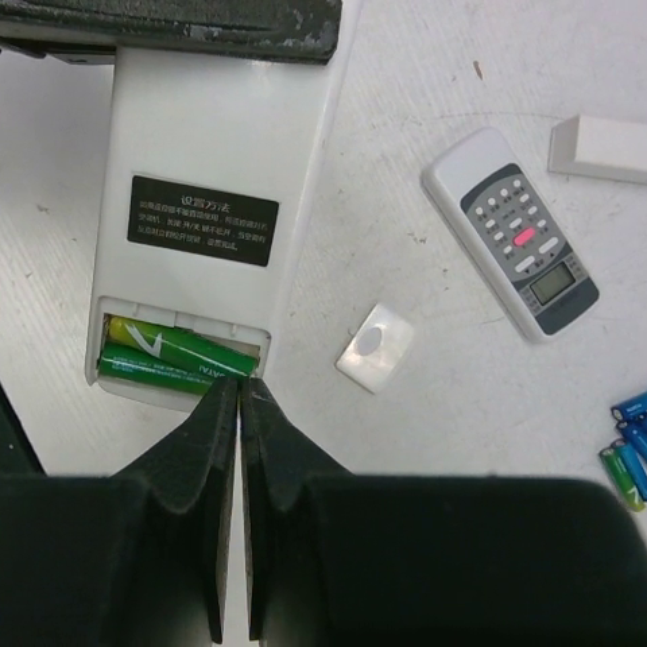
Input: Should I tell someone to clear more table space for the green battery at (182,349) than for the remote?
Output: no
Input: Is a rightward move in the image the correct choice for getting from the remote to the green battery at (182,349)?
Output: no
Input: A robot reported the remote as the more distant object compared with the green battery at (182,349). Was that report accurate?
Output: yes
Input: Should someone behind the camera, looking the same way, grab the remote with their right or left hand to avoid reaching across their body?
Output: right
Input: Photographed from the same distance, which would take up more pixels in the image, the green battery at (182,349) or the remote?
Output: the remote
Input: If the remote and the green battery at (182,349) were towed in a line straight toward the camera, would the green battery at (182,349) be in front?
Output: yes
